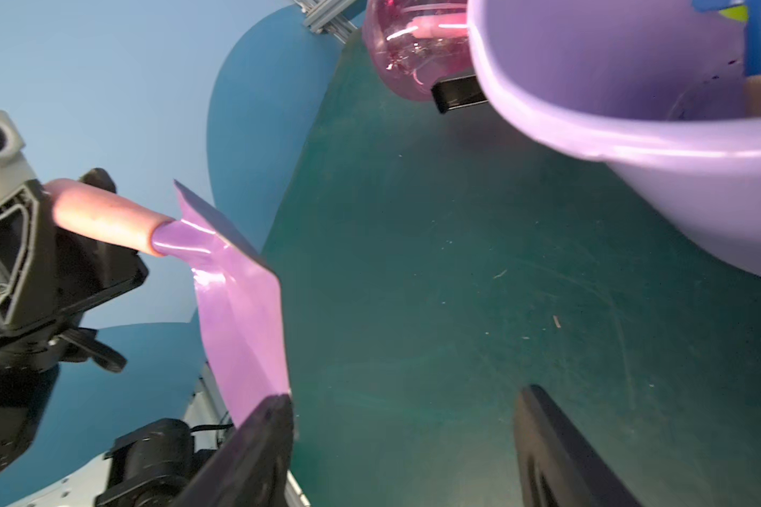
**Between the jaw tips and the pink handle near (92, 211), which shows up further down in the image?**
The jaw tips

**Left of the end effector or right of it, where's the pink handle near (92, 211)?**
left

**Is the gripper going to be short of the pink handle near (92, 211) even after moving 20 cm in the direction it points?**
No

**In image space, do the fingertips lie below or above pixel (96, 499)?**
Above

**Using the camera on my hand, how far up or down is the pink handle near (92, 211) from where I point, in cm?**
up: 0.4

